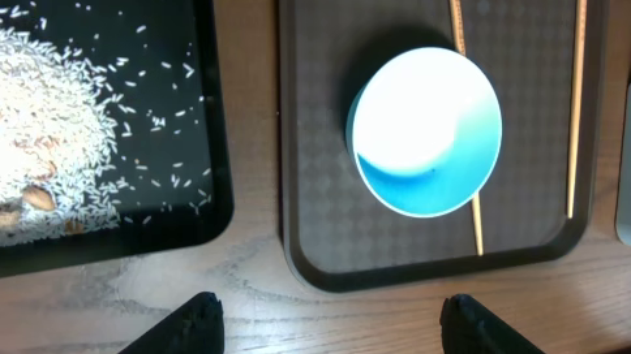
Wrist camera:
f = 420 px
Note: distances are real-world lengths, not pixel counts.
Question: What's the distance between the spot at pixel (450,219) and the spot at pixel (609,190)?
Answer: The distance is about 19.1 cm.

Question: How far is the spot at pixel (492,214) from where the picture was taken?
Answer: Close to 37.9 cm.

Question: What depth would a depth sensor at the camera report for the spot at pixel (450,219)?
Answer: Estimated at 36.8 cm.

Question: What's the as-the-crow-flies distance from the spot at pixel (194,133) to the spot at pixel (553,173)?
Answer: I get 32.6 cm.

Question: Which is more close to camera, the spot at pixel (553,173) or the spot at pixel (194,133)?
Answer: The spot at pixel (194,133), it seems.

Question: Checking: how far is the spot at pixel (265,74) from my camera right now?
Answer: About 30.7 cm from the camera.

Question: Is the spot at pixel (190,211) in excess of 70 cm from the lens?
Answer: No

